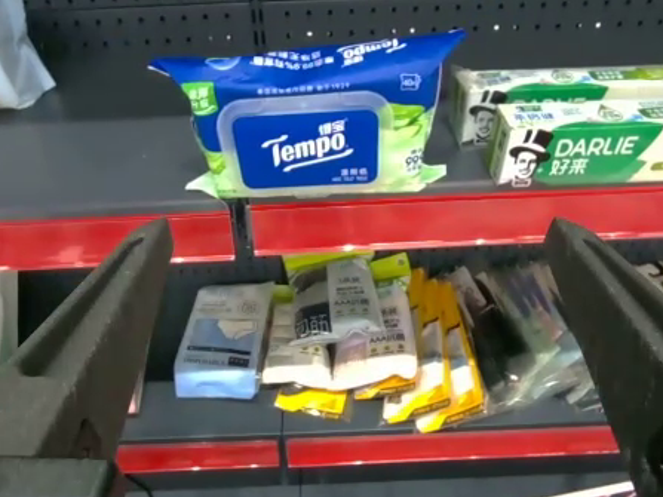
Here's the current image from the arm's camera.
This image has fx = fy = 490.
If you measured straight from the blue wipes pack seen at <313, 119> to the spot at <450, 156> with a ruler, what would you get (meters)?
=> 0.13 meters
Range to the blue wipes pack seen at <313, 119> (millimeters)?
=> 319 millimeters
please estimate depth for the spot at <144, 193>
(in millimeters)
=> 385 millimeters
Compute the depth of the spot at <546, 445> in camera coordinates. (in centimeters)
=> 64 centimeters
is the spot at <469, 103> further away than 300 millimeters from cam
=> Yes
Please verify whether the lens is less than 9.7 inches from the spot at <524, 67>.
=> No
